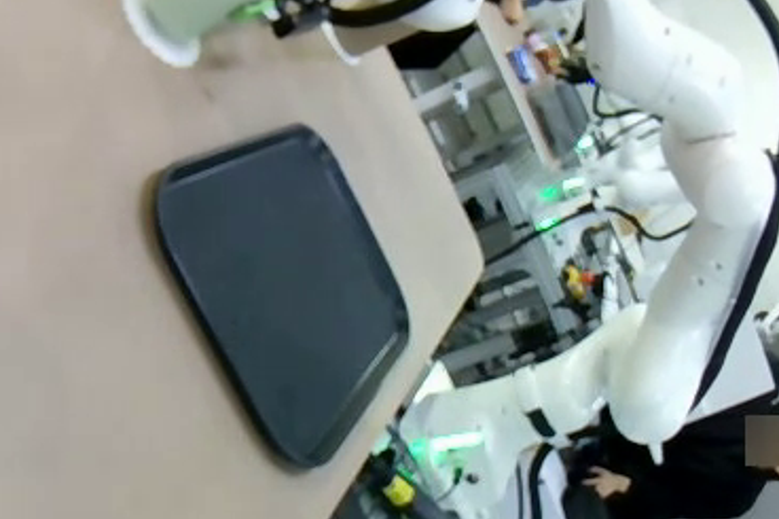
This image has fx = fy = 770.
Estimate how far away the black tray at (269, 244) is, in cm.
67.8
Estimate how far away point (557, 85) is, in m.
2.414
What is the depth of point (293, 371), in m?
0.640
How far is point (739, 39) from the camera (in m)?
4.390
